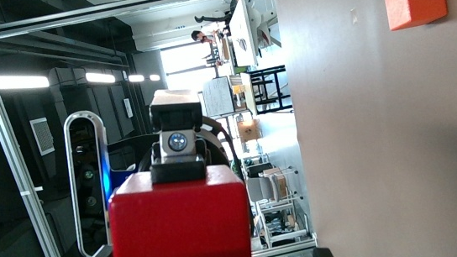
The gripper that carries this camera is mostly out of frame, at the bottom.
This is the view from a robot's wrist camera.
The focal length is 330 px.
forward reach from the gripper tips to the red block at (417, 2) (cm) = 24.9
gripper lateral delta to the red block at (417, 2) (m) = 0.227 to the right
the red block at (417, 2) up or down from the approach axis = up
